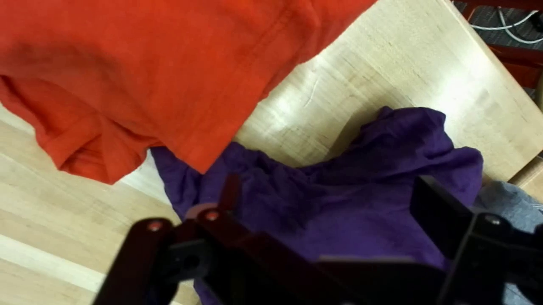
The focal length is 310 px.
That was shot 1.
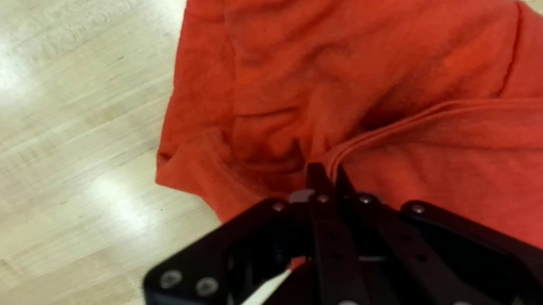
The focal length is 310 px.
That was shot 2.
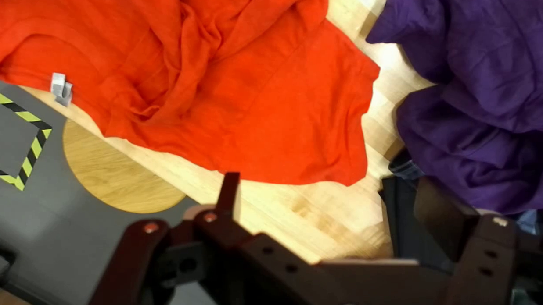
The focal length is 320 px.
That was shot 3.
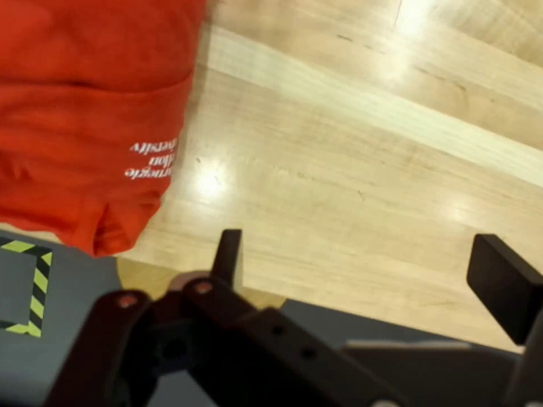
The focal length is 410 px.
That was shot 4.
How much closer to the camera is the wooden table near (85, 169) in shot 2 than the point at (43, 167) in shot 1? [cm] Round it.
4 cm.
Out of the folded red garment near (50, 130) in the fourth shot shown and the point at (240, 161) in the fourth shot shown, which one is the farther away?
The point at (240, 161) in the fourth shot shown.
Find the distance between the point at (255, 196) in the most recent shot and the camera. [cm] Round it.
33 cm.
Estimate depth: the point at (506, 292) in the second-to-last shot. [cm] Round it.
7 cm.
